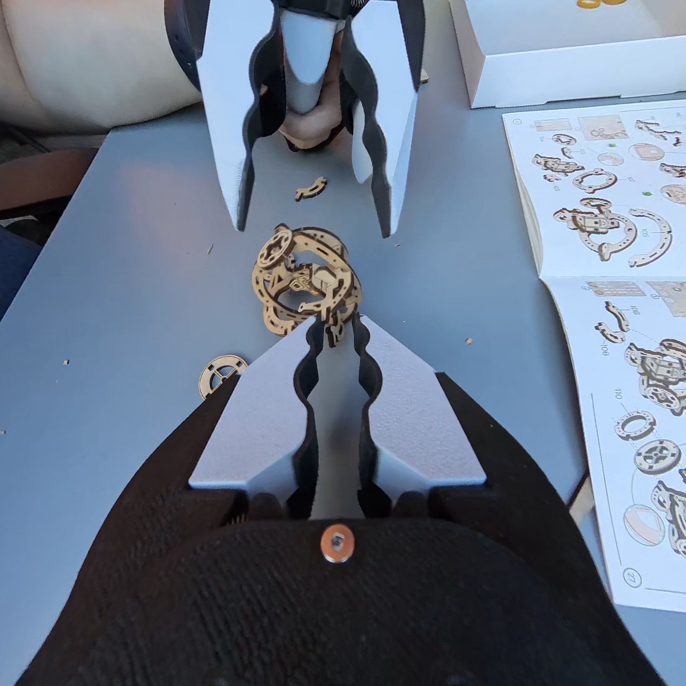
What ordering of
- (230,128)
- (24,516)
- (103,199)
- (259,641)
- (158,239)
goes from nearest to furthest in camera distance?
(259,641) → (230,128) → (24,516) → (158,239) → (103,199)

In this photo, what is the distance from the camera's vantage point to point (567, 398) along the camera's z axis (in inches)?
5.63

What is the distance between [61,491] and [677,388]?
12.03 inches

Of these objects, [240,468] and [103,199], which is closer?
[240,468]

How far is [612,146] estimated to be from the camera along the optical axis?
201 millimetres

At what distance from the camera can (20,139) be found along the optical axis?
4.578ft

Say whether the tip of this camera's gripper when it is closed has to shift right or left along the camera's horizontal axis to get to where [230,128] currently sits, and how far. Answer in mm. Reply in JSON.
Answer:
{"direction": "left", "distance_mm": 44}

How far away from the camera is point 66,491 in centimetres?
15.0

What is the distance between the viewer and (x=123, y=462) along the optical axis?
153mm

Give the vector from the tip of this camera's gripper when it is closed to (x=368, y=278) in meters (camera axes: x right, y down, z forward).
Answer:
(0.018, -0.027, 0.029)

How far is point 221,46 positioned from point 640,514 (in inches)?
10.15

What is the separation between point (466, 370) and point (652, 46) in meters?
0.260

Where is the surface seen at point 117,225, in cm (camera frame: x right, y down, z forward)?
(-17.5, -9.1, 22.3)

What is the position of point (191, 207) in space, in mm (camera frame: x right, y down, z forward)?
(-117, -104, 222)

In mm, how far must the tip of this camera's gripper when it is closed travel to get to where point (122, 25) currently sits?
294

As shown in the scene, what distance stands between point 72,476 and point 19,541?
3.4 centimetres

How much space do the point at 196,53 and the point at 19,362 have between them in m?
0.207

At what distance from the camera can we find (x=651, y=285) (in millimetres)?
156

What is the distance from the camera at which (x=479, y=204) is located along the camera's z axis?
0.643 ft

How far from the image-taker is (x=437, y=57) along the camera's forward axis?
0.876ft

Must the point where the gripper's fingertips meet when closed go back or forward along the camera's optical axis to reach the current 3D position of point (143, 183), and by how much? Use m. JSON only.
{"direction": "forward", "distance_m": 0.085}

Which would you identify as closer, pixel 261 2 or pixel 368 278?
pixel 261 2

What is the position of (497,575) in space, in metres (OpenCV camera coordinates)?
(0.025, 0.037, 0.046)

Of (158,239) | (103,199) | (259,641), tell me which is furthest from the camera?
(103,199)

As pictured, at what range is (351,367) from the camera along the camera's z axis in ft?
0.528

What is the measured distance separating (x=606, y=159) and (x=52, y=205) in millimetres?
590

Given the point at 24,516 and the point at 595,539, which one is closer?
the point at 595,539
